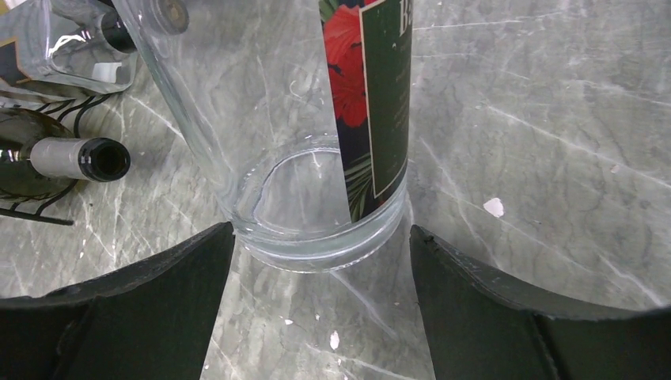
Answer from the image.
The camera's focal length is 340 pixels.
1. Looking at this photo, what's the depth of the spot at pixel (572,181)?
Around 0.162 m
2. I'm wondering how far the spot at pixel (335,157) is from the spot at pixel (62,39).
Around 0.233 m
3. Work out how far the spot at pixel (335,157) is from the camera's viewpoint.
Around 0.213 m
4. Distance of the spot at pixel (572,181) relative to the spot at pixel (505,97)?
Around 0.057 m
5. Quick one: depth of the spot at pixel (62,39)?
Around 0.257 m
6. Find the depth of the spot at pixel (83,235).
Around 0.281 m
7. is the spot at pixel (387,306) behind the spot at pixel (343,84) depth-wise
Yes
